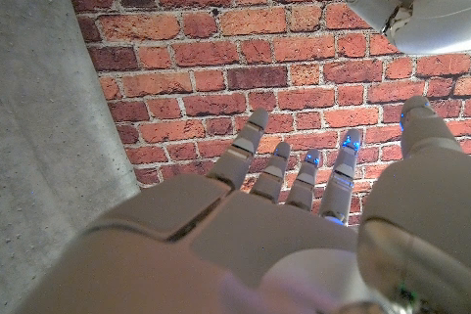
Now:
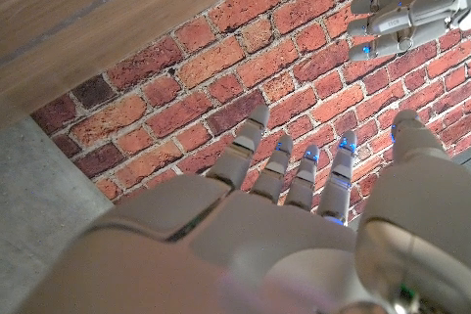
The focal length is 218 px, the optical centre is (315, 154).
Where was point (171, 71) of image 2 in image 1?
[215, 12]
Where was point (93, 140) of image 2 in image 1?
[116, 37]
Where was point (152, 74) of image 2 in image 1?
[196, 6]
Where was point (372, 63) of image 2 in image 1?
[397, 94]
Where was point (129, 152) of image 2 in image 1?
[145, 64]
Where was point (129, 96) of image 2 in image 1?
[168, 14]
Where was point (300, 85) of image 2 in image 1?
[324, 82]
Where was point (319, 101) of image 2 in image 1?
[336, 106]
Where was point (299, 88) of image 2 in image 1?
[322, 85]
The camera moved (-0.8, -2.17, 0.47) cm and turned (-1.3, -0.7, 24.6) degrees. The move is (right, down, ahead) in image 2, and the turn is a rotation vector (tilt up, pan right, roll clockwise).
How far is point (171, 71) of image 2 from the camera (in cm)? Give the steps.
Same point in image 1: (215, 12)
Lens distortion: small, but non-square pixels can throw off triangulation
Estimated depth ≈ 58.1 cm
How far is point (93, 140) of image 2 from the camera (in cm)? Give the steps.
Same point in image 1: (116, 37)
Lens distortion: small, but non-square pixels can throw off triangulation
Estimated depth ≈ 59.2 cm
